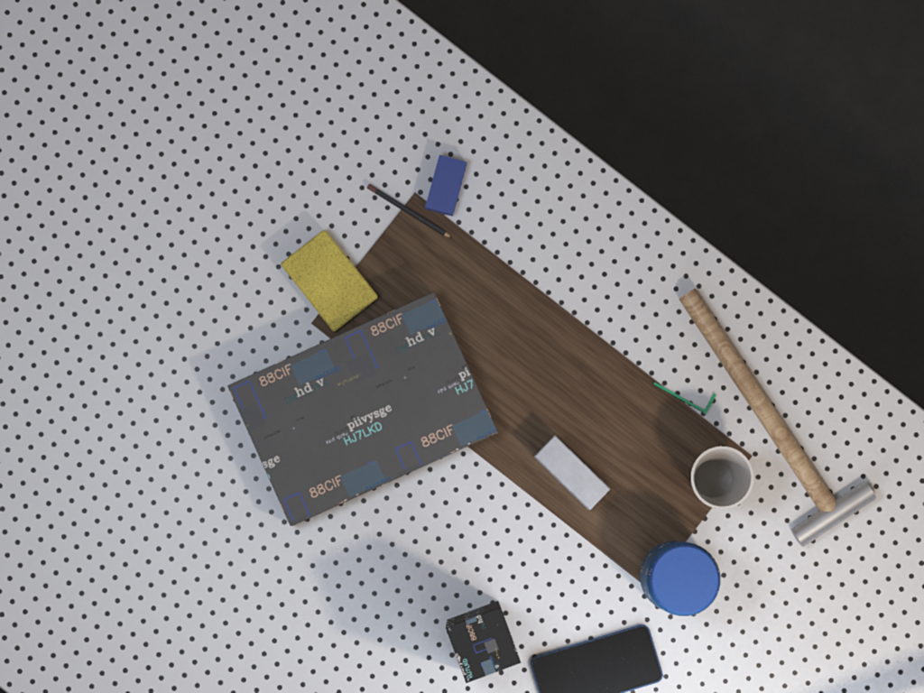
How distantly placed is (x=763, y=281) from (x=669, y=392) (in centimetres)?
75.7

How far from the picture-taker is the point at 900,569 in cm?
299.1

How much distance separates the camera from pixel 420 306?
296.1 cm

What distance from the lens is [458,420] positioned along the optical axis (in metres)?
2.951

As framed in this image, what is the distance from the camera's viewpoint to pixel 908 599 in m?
2.988

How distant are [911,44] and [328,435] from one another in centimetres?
130.6

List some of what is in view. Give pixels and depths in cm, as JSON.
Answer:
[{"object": "cup", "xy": [722, 477], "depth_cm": 299.3}, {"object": "block", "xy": [571, 473], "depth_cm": 294.3}]

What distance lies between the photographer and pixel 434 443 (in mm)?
2949

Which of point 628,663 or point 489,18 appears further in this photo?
point 489,18

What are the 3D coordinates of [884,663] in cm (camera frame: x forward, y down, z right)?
(298.3, 39.5, 52.7)

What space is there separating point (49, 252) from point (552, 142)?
25.61 inches

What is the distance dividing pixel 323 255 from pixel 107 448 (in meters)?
0.364

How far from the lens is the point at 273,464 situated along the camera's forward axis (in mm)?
2948

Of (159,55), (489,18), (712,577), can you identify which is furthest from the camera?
(489,18)

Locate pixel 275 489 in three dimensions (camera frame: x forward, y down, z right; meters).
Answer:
(2.946, 0.176, -0.229)

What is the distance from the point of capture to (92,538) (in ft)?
9.828

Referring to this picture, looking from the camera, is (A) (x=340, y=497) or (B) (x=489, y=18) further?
(B) (x=489, y=18)

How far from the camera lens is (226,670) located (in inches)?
117.49
